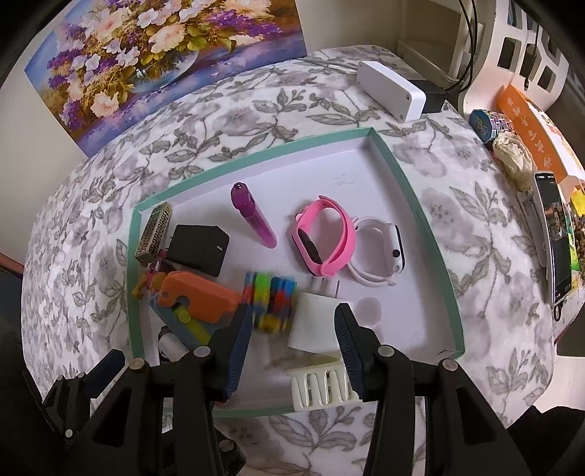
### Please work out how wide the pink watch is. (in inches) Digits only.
1.9

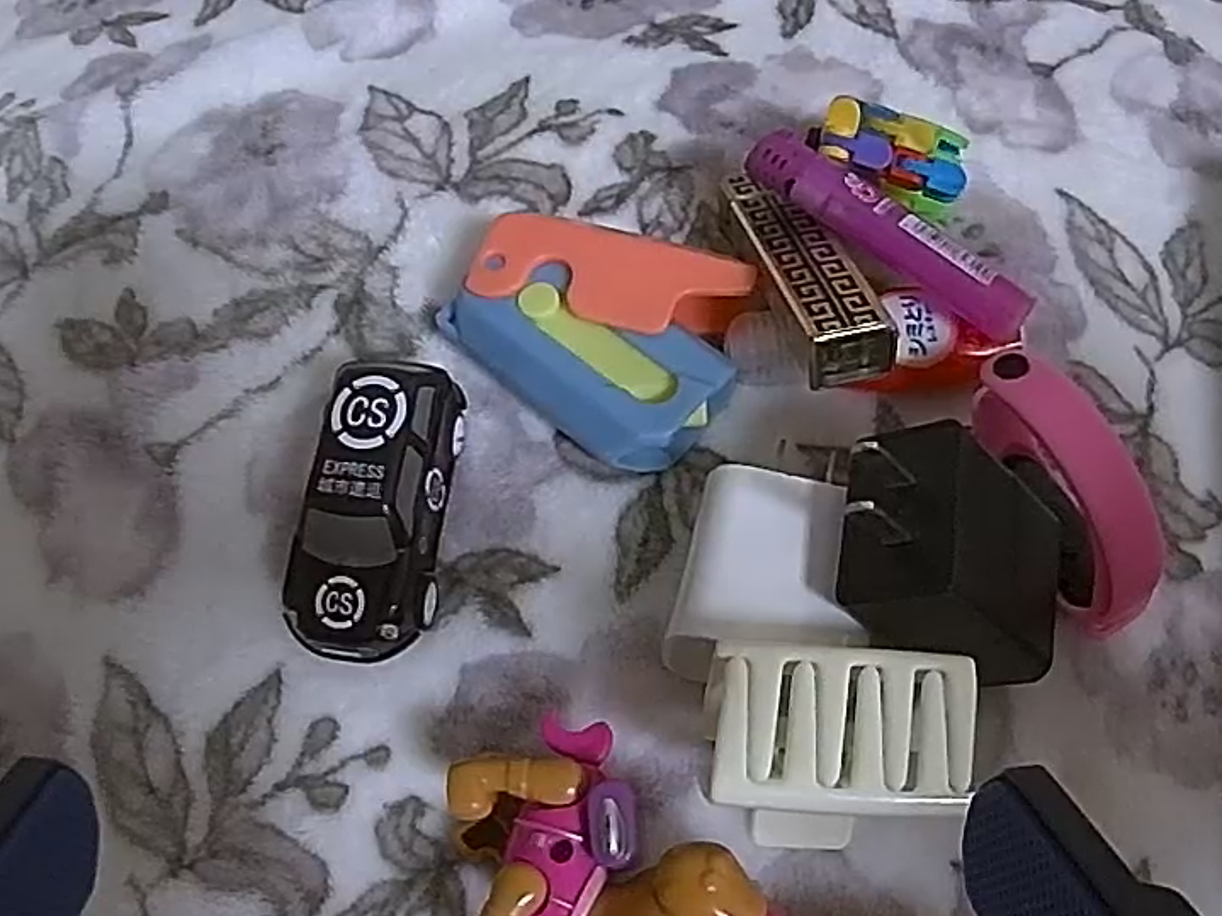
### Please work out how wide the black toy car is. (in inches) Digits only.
1.2

